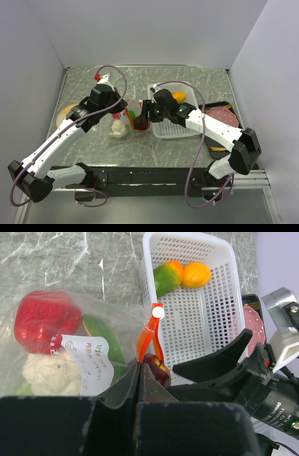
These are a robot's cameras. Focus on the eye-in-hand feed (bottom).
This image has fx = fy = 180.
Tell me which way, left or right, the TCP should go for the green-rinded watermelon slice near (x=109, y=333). It's left for the green-rinded watermelon slice near (x=109, y=333).
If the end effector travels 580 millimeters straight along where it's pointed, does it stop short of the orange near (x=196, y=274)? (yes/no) No
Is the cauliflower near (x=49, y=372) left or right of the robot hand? The answer is left.
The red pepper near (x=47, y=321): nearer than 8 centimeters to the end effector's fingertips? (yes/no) No
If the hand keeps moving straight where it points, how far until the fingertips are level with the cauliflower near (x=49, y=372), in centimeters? Roughly 5.8 centimeters ahead of the tips.
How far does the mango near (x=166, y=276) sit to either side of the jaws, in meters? 0.042 meters right.
